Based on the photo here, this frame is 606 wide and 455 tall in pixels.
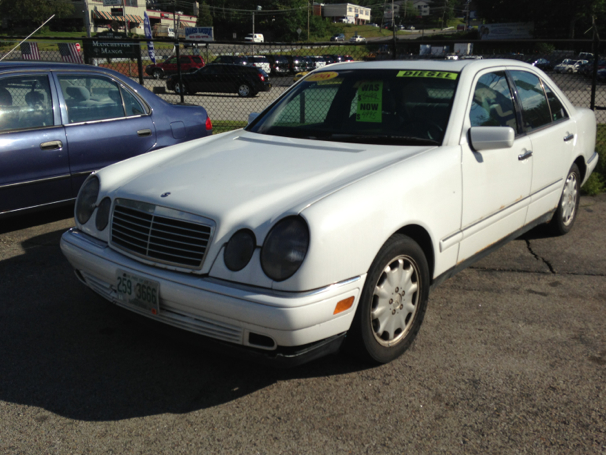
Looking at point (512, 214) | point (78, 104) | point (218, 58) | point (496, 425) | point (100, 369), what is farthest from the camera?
point (218, 58)

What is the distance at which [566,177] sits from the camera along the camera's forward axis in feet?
15.8

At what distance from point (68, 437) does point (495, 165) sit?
2842 mm

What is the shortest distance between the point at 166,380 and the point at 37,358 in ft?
2.59

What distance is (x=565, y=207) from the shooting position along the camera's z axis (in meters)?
5.10

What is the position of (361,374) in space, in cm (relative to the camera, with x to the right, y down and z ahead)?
(31, 77, 301)

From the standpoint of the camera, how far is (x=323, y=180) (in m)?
2.95

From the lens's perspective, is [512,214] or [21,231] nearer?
[512,214]

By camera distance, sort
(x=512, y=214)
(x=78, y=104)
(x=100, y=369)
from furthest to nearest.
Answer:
1. (x=78, y=104)
2. (x=512, y=214)
3. (x=100, y=369)

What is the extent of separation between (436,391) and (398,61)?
8.07 feet

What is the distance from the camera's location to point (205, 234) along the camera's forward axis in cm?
271

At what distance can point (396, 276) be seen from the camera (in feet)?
9.74

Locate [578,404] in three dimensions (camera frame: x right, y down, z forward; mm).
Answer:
(1306, 839, 2717)

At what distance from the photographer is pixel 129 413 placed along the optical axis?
2.67 metres

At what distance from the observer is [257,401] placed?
9.13 ft

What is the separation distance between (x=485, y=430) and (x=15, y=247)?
4.16 meters

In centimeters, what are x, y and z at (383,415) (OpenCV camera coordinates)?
(37, 87, 265)

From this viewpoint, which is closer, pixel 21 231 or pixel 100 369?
pixel 100 369

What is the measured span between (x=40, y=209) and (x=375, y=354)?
367cm

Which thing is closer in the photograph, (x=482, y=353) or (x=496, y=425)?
(x=496, y=425)

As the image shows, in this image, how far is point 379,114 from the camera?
12.5 feet

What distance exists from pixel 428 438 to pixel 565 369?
40.4 inches

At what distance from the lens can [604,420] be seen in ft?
8.50
